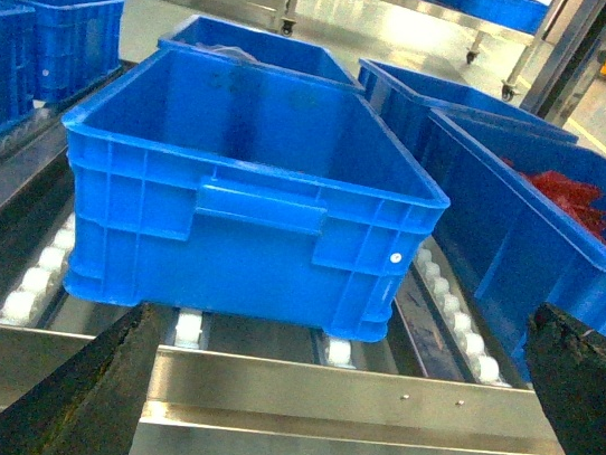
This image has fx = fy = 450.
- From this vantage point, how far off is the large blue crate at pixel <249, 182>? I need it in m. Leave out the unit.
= 0.347
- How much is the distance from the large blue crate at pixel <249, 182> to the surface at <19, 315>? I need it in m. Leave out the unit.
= 0.228
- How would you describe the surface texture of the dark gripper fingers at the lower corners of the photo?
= Fine, ridged texture
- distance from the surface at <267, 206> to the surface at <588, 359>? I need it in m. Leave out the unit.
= 0.278
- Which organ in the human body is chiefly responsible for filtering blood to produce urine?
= The kidney
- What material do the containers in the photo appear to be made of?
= The containers appear to be made of plastic.
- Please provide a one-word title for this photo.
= Crates
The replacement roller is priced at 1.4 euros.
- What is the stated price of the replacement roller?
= 1.4 euros
